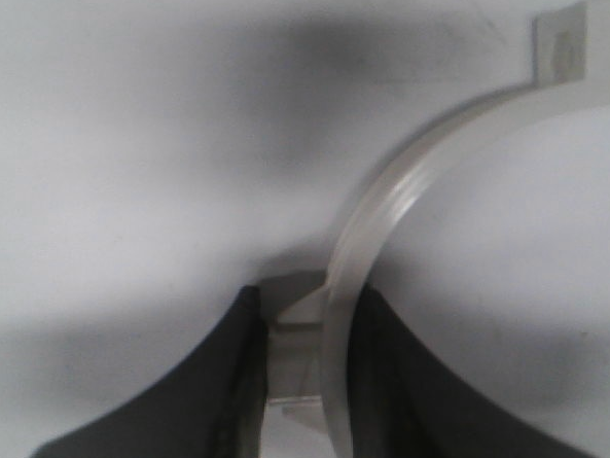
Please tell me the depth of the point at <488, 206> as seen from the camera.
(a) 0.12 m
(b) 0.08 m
(a) 0.12 m
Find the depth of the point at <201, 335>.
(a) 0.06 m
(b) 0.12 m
(b) 0.12 m
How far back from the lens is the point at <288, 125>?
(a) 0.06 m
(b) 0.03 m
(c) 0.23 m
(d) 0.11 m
(d) 0.11 m
